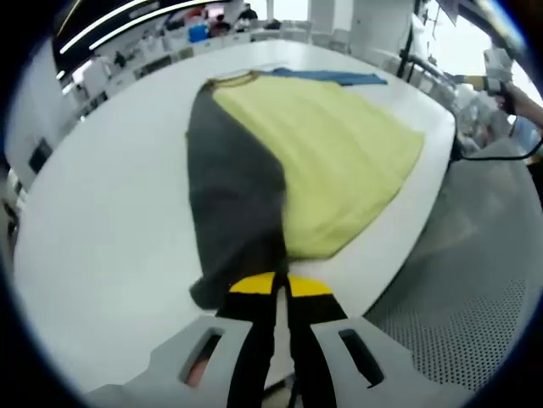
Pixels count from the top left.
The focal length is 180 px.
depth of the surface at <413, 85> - 146.9 cm
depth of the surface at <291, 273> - 14.2 cm
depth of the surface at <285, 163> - 20.5 cm
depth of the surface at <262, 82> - 35.3 cm
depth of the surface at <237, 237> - 14.3 cm
